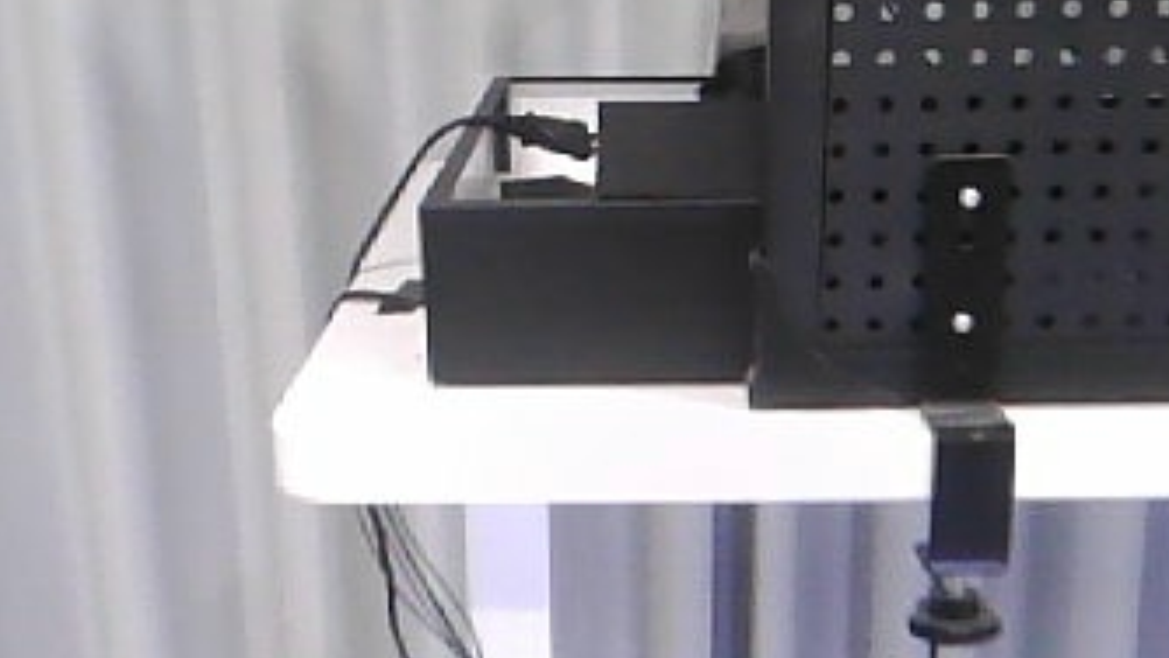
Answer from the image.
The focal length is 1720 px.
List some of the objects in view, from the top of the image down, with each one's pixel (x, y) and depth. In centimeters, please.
- black clamp mount: [967, 201]; 62.5 cm
- black box: [642, 271]; 67.2 cm

